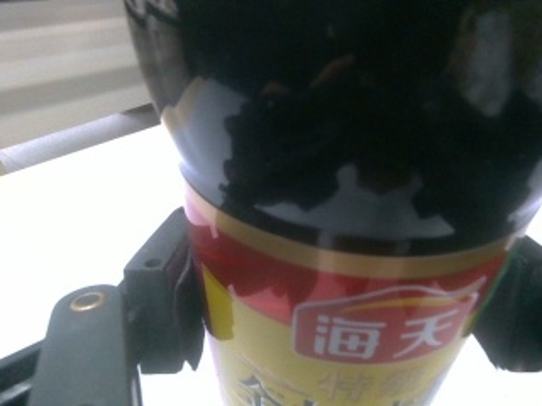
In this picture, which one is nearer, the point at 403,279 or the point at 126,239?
the point at 403,279

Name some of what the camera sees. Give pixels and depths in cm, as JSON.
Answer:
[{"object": "bottle", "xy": [341, 254], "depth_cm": 3.7}]

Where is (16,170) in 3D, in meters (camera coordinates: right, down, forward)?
(-0.848, -0.110, 1.273)

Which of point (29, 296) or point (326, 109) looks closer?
point (326, 109)

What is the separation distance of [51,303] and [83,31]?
1.326 m

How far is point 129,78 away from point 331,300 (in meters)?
1.586

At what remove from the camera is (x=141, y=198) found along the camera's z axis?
0.905 feet

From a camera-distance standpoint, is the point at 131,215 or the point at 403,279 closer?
the point at 403,279

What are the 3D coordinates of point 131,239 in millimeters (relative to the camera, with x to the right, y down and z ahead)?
(-88, 23, 239)

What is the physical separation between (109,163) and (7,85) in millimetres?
1085

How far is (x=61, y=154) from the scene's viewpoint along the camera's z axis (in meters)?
1.359

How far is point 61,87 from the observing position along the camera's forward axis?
1275 mm

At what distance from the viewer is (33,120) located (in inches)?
49.43

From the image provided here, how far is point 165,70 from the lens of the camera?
0.115ft

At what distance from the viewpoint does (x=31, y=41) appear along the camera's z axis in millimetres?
1157

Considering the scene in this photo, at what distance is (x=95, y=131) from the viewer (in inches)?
59.65

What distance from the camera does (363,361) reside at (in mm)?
46

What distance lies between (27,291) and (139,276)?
0.589ft
